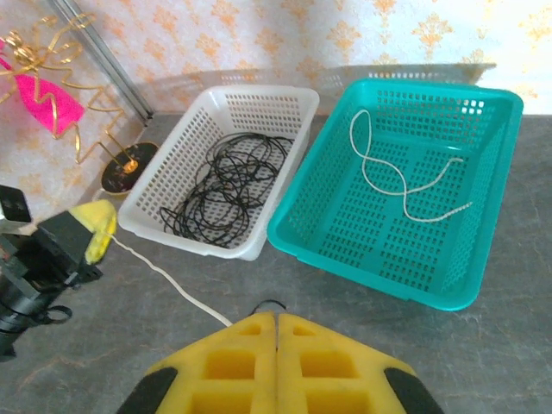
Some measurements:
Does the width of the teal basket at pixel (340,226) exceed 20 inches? No.
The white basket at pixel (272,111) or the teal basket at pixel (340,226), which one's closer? The teal basket.
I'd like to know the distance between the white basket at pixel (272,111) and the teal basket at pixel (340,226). Roughly 274 millimetres.
